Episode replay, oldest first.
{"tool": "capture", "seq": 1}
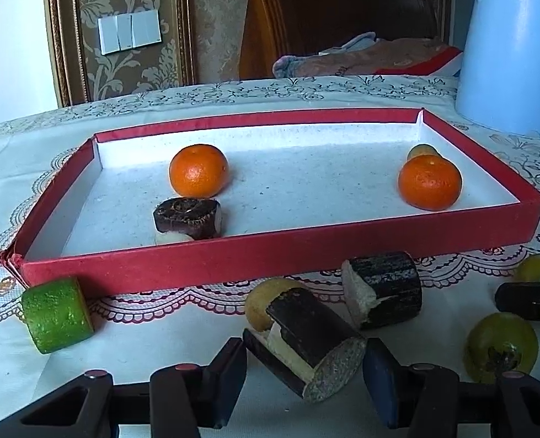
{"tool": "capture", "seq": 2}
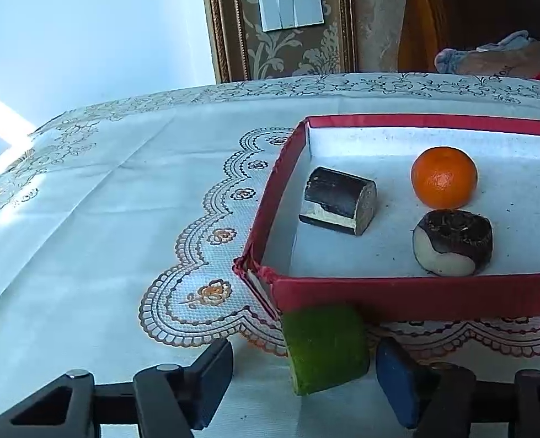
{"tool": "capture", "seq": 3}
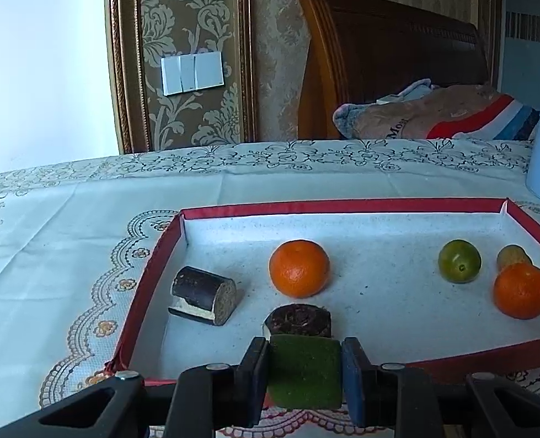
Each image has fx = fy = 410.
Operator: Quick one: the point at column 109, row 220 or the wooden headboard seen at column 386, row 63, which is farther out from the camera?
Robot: the wooden headboard seen at column 386, row 63
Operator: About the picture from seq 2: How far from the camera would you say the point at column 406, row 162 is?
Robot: ~31 centimetres
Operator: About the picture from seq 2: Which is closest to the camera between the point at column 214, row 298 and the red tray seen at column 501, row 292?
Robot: the red tray seen at column 501, row 292
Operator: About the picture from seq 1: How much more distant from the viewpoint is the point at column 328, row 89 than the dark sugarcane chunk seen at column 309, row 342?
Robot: ~45 centimetres
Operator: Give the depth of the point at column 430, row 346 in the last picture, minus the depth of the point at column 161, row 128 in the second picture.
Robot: -23 centimetres
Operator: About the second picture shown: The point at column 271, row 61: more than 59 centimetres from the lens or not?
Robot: yes
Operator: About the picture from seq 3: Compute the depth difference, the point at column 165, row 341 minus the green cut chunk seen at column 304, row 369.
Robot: ~12 centimetres
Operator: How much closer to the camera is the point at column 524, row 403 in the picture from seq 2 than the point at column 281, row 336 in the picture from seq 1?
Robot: 7 centimetres
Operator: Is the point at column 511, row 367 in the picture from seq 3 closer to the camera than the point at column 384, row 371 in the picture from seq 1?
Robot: no
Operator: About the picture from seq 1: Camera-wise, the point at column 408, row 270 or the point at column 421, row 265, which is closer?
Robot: the point at column 408, row 270
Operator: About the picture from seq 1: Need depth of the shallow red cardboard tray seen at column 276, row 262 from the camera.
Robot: ~21 centimetres
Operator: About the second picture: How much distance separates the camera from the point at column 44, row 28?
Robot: ~66 centimetres
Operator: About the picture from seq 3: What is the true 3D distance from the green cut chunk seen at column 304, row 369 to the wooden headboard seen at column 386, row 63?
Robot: ~150 centimetres
